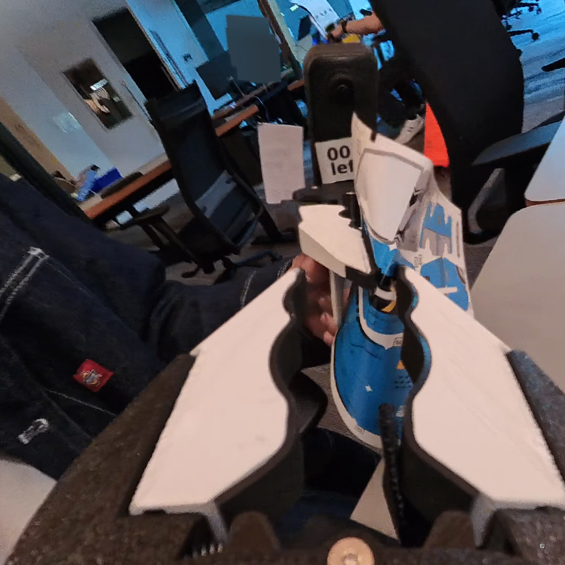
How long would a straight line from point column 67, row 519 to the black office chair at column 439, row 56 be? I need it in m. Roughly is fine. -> 0.97 m
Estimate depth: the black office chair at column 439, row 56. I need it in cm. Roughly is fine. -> 81 cm
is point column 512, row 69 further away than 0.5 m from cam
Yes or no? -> yes
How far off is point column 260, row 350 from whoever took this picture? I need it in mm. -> 96 mm
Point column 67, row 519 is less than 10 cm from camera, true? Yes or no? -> yes
